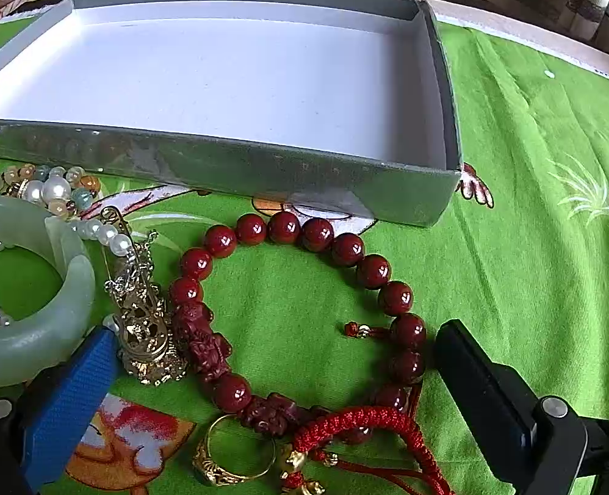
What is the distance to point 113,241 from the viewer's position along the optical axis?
0.12m

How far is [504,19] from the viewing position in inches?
11.40

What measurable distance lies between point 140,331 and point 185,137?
6.8 cm

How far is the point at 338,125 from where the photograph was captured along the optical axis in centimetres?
17.2

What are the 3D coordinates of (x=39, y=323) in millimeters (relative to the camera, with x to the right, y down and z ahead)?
(-76, 24, 88)

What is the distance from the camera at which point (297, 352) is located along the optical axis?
11.5 centimetres

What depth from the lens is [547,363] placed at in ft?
0.37

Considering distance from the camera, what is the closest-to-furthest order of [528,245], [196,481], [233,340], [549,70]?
[196,481]
[233,340]
[528,245]
[549,70]

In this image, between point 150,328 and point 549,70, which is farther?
point 549,70

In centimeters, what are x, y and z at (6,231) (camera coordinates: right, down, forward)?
(-12.3, -0.5, 12.0)

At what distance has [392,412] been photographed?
0.09m

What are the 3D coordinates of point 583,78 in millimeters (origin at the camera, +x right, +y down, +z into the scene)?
(252, -142, 239)

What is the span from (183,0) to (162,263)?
0.726ft

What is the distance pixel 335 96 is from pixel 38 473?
0.20 metres

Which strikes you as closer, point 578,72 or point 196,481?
point 196,481

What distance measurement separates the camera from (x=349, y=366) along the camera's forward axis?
11.3 centimetres

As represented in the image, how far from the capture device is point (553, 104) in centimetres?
20.5

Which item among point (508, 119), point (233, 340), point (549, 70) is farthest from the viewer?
point (549, 70)

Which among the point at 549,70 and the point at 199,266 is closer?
the point at 199,266

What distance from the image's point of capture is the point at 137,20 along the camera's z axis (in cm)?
23.8

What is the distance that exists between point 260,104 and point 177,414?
0.481ft

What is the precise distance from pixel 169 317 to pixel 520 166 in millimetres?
173

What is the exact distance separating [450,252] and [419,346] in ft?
0.14
